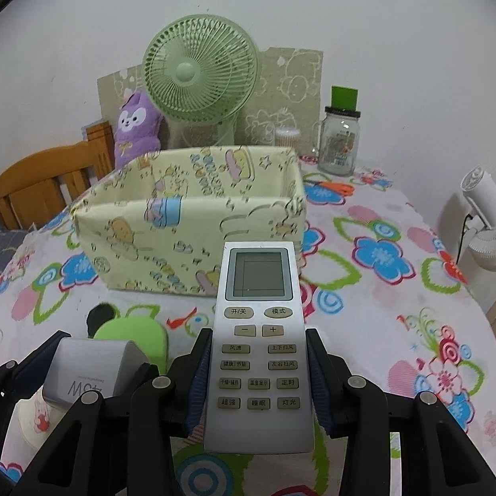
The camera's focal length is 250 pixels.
(1) Planning a pinch grasp on the white air-conditioner remote seen at (258, 347): how wide is it, in millimetres? Use a full sentence.
Solution: A gripper closing on the white air-conditioner remote seen at (258, 347) needs an opening of about 42 mm.
(2) Which is nearest the camera out of the white air-conditioner remote seen at (258, 347) and the table seen at (400, 303)? Use a full sentence.
Solution: Depth-wise, of the white air-conditioner remote seen at (258, 347) and the table seen at (400, 303), the nearer is the white air-conditioner remote.
(3) Say the depth of the charger seen at (89, 378). Use millimetres. Use a full sentence.
Solution: The charger seen at (89, 378) sits 92 mm from the camera.
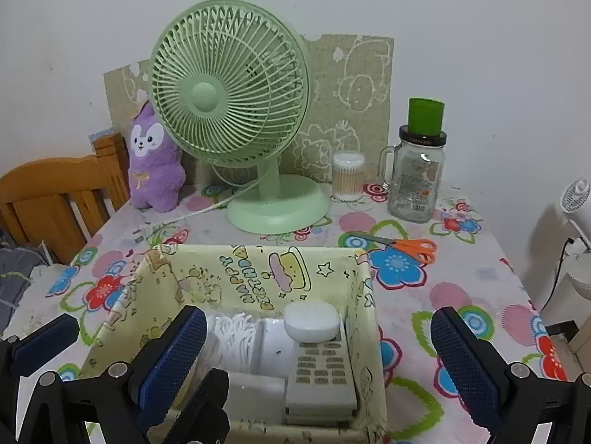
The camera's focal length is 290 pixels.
(4) Planning a pinch grasp on the white round disc seen at (313, 321): how wide is it, in millimetres? Use a full sentence.
Solution: A gripper closing on the white round disc seen at (313, 321) needs an opening of about 46 mm.
(5) Which is nearest the camera out of the green desk fan seen at (228, 88) and the white round disc seen at (313, 321)? Use a full sentence.
Solution: Depth-wise, of the green desk fan seen at (228, 88) and the white round disc seen at (313, 321), the nearer is the white round disc.
(6) Say the depth of the yellow fabric basket seen at (246, 270). Use millimetres. Use a full sentence.
Solution: The yellow fabric basket seen at (246, 270) sits 246 mm from the camera.
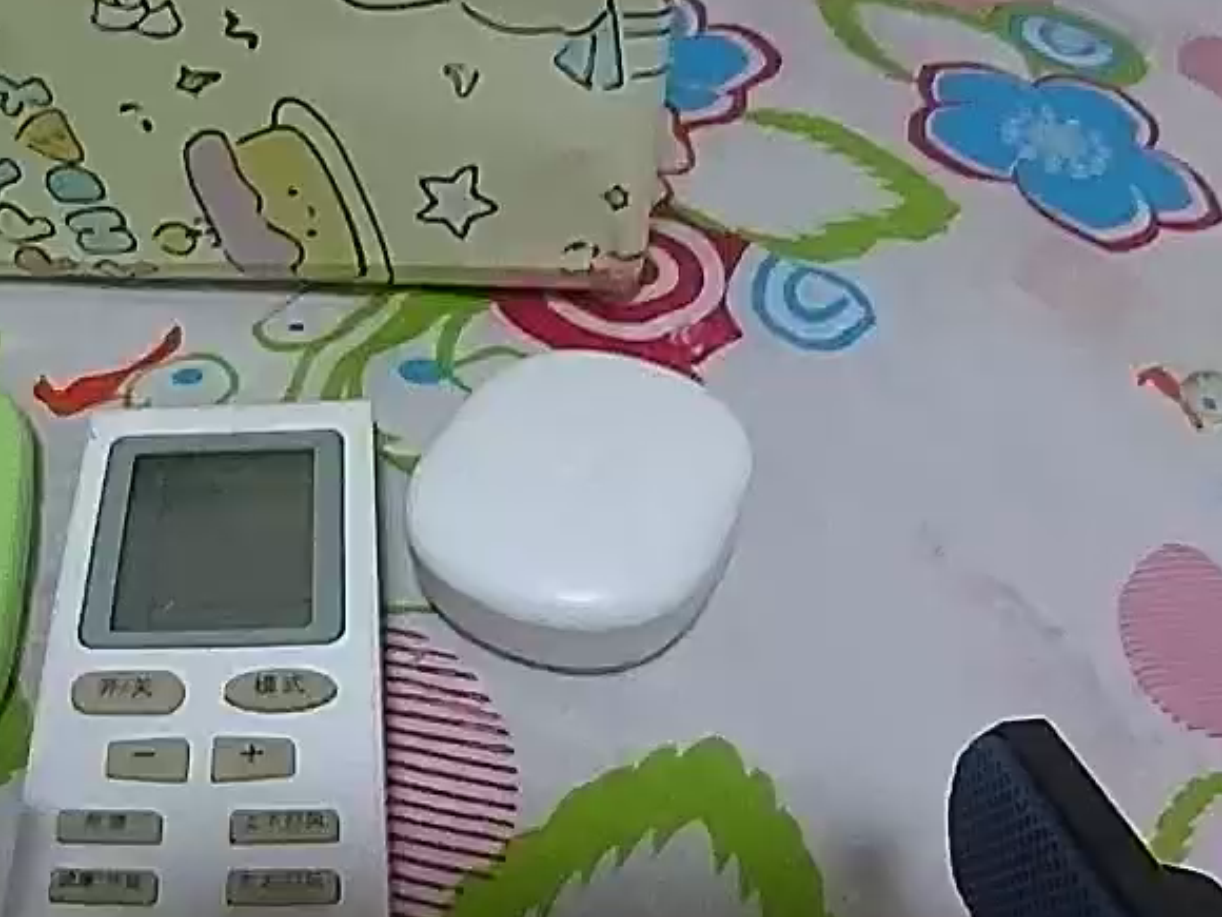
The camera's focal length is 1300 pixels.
(7) Planning a pinch grasp on the white oval case seen at (580, 511): how wide is it, in millimetres? Use a full sentence.
Solution: A gripper closing on the white oval case seen at (580, 511) needs an opening of about 47 mm.
(8) Which is nearest the camera out of the yellow cartoon-print fabric box seen at (159, 3) and the white remote control seen at (215, 802)? Use a full sentence.
Solution: Depth-wise, of the yellow cartoon-print fabric box seen at (159, 3) and the white remote control seen at (215, 802), the nearer is the white remote control.
(9) Say the depth of the white oval case seen at (580, 511). Use millimetres. Use a full sentence.
Solution: The white oval case seen at (580, 511) sits 182 mm from the camera.
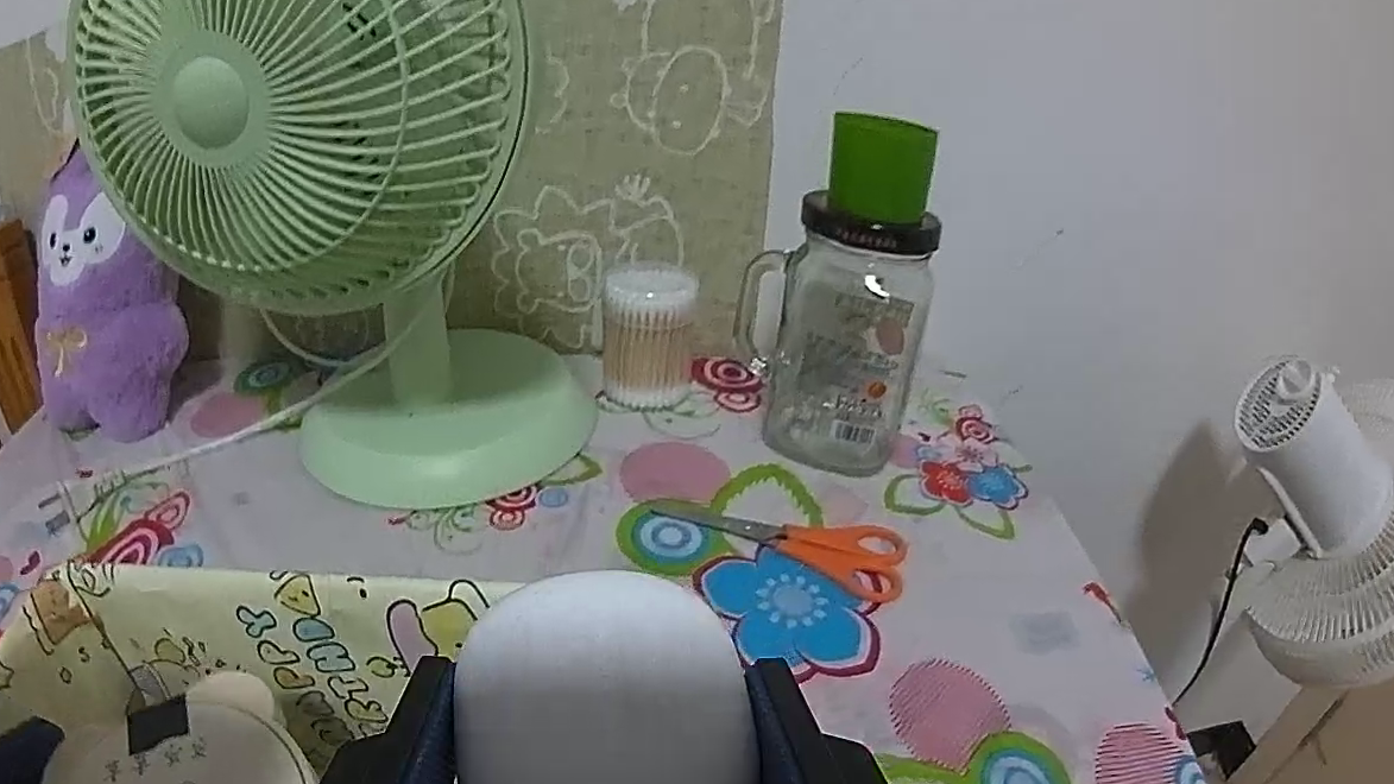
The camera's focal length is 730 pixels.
(10) Which is nearest the camera out of the green desk fan seen at (323, 156) and the cotton swab tub seen at (647, 334)? Use a full sentence.
Solution: Depth-wise, of the green desk fan seen at (323, 156) and the cotton swab tub seen at (647, 334), the nearer is the green desk fan.
(11) Say the depth of the purple plush seen at (103, 310). Use millimetres. Use a full sentence.
Solution: The purple plush seen at (103, 310) sits 376 mm from the camera.
